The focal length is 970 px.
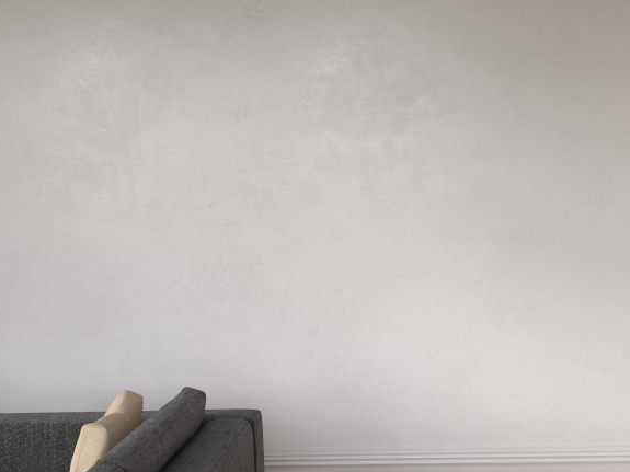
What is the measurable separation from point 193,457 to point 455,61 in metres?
2.49

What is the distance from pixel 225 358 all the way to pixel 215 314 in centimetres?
23

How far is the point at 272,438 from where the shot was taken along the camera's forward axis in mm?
4956

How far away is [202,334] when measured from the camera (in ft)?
16.3

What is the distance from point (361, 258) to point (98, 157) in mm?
1450

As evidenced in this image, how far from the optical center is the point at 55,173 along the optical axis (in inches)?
197

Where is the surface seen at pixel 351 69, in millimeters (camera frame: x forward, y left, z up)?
(4851, -181, 836)

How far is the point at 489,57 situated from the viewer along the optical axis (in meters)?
4.79

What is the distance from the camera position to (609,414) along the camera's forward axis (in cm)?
479

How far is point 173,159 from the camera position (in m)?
4.95

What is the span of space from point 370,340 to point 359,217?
24.3 inches

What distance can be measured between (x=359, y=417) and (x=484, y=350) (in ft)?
2.32

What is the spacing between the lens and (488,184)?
4.81 m

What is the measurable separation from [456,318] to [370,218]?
0.65 meters

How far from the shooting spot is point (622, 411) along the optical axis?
15.7 feet

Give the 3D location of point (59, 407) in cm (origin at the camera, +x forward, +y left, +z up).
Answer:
(506, 132, -89)

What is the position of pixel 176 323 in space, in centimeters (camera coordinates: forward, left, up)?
(498, 71, -45)

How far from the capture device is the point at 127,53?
4958 millimetres
